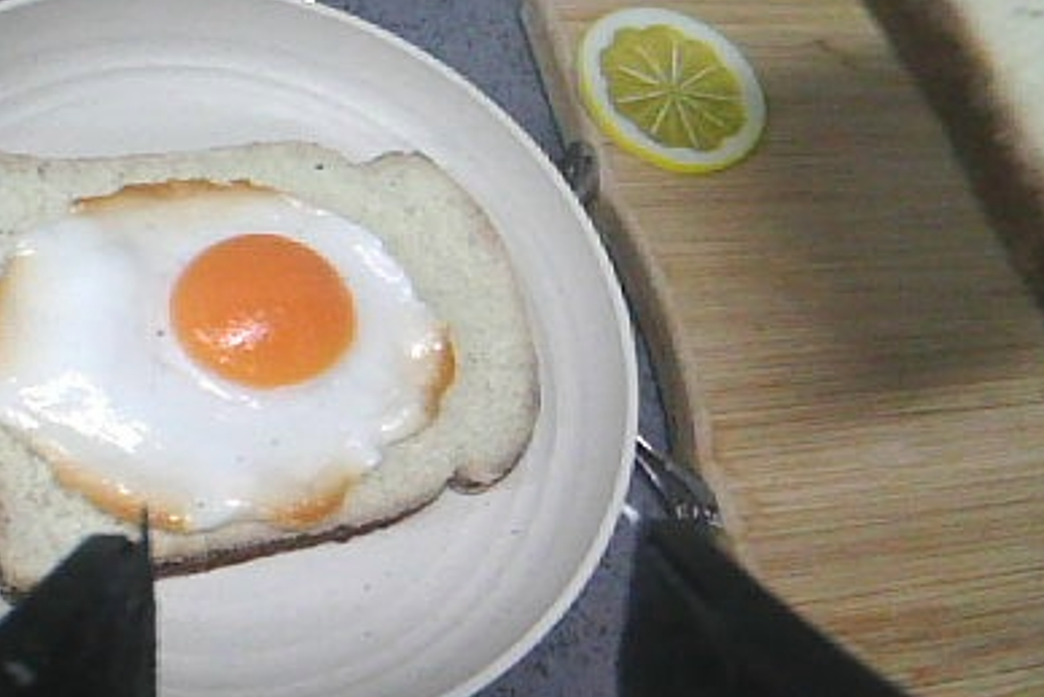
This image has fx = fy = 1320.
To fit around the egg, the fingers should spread 90 millimetres.
